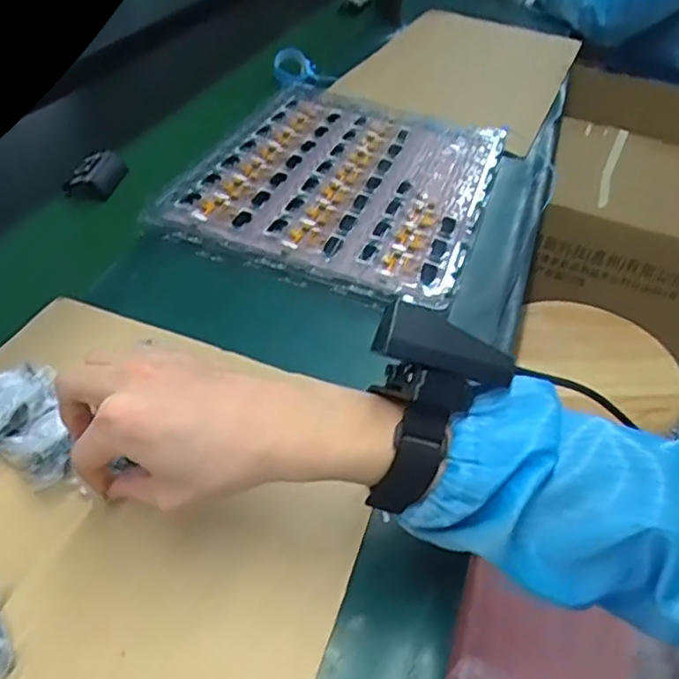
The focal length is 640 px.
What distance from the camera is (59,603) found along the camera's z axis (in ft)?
1.173

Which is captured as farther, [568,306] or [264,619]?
[568,306]

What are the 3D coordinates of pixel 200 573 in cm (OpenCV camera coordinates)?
(-8.2, 13.9, 37.7)

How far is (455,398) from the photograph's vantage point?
33.3 centimetres

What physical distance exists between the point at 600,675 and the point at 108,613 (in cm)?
50.7

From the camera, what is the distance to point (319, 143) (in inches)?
29.76

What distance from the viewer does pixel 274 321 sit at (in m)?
0.593

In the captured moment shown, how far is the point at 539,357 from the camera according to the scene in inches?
40.46

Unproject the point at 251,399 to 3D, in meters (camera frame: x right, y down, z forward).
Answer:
(-0.045, 0.031, 0.330)

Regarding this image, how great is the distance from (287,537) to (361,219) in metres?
0.360

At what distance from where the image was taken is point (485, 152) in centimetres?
78.3

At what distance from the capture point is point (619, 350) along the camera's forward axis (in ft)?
3.319

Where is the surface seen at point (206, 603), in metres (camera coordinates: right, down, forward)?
(-0.076, 0.152, 0.366)

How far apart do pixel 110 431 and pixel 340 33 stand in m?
1.172

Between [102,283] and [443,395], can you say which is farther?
[102,283]

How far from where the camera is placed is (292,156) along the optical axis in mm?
725

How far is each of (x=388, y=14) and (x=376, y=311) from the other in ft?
2.590

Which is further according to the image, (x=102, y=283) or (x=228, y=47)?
(x=228, y=47)

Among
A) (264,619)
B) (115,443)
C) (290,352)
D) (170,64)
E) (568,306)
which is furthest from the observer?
(170,64)

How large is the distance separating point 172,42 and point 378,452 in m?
1.531

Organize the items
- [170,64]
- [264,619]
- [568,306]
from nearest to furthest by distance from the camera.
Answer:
[264,619] < [568,306] < [170,64]

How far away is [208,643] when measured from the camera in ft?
1.160

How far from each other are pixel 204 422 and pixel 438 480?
124 millimetres
